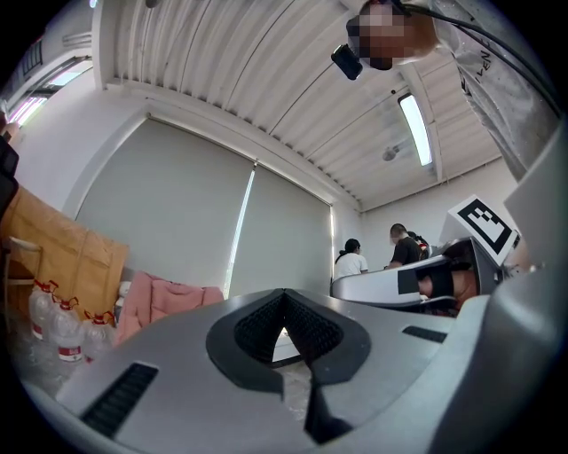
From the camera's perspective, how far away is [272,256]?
1.528 m

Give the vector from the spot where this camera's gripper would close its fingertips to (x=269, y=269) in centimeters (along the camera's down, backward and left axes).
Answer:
(45.0, -135.2, 16.0)

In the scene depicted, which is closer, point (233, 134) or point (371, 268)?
point (233, 134)

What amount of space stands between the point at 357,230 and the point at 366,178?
3.582 ft

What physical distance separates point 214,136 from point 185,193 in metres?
0.885

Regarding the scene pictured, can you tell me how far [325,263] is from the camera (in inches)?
81.26

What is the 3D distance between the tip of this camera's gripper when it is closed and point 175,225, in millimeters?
1337

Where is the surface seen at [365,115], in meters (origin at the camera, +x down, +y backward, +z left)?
(-1.385, -1.250, -1.042)

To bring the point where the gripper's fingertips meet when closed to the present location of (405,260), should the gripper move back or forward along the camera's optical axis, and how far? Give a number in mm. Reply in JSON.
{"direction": "forward", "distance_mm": 752}

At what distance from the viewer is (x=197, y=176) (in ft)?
4.115

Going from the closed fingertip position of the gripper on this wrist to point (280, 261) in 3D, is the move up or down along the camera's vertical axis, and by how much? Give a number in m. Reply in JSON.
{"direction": "down", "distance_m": 0.389}

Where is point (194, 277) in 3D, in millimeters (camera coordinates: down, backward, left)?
(469, -1004, 771)

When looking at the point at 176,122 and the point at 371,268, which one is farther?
the point at 371,268

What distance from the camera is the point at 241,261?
1303 millimetres

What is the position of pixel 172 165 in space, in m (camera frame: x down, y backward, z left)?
(-0.631, -1.110, 1.167)

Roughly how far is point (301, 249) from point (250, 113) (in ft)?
6.499

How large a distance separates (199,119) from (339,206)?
2670 millimetres

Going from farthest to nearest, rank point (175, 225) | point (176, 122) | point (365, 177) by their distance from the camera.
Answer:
point (365, 177)
point (176, 122)
point (175, 225)

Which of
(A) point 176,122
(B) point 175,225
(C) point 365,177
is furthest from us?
(C) point 365,177

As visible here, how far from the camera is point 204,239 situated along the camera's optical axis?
115.0cm

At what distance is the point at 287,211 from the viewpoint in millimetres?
1876

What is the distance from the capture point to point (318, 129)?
158.2 centimetres

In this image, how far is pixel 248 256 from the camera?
4.452 feet

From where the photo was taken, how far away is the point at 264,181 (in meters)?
1.799

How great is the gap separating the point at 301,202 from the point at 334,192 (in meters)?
0.788

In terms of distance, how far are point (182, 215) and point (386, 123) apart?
8.666 ft

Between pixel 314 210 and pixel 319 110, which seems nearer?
pixel 319 110
